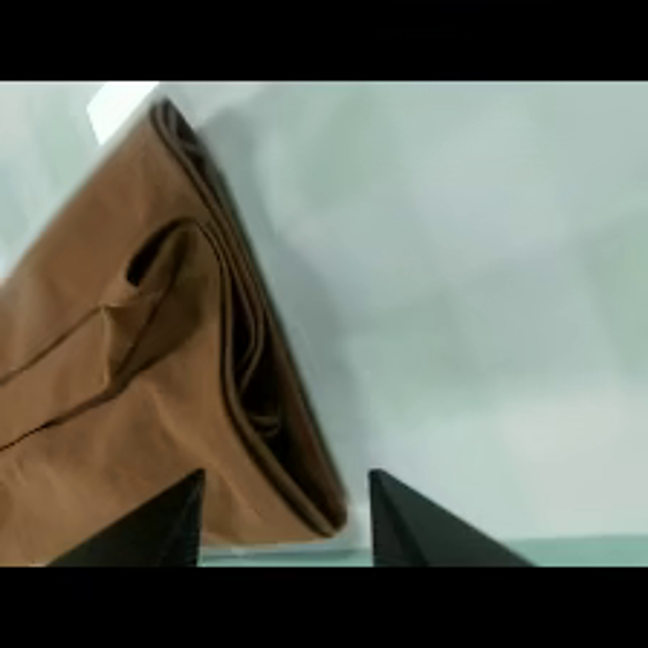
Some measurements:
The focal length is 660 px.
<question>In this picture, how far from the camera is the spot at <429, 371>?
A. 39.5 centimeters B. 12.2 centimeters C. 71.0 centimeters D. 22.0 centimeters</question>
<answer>D</answer>
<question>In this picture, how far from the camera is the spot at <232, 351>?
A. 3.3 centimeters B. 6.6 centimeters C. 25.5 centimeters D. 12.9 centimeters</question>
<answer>C</answer>
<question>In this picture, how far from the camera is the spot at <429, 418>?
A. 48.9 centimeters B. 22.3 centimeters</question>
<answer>B</answer>
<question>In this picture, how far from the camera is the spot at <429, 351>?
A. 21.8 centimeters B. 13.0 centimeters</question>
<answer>A</answer>
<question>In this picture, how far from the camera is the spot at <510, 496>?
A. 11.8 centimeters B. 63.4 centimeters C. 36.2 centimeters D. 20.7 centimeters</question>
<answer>D</answer>
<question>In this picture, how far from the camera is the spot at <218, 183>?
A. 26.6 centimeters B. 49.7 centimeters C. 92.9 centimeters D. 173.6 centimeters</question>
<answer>A</answer>
